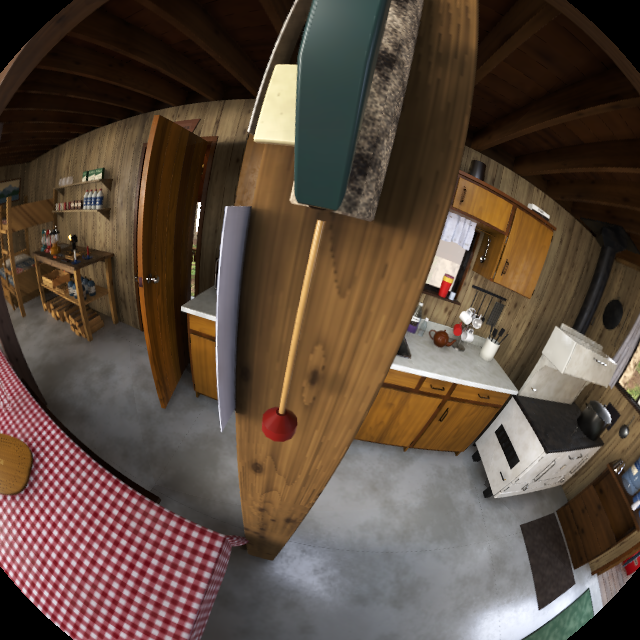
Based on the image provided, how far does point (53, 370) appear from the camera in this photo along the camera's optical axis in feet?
4.407

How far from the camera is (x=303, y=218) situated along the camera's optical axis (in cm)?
16.6

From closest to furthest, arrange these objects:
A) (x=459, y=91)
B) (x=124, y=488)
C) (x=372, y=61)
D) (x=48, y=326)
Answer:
(x=372, y=61), (x=459, y=91), (x=124, y=488), (x=48, y=326)

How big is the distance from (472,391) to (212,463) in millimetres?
1868

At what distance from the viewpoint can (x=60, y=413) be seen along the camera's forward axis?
107.3cm

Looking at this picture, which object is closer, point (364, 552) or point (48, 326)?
point (364, 552)

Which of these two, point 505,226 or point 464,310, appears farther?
point 464,310

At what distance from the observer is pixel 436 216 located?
0.152m

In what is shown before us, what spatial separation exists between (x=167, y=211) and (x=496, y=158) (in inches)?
97.29

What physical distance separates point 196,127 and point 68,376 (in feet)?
8.445

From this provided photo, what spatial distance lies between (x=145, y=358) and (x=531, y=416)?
11.404ft

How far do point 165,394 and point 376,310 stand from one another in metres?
2.006

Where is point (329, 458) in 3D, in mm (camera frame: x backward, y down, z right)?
(-281, 180, 12)

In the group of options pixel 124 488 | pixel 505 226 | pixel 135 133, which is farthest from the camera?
pixel 135 133

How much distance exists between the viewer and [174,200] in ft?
4.139

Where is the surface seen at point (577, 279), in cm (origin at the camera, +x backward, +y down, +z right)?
(-144.0, -41.0, 260.6)

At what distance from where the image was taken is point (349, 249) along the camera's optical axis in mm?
172

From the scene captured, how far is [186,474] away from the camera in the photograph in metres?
1.217

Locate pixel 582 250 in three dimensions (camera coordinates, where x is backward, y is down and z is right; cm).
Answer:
(-131.3, -68.7, 259.4)

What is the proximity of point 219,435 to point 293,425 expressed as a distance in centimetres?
179.6

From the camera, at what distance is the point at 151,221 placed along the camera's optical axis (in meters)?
1.066

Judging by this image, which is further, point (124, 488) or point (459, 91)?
point (124, 488)

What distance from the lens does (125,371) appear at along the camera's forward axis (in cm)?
178.1
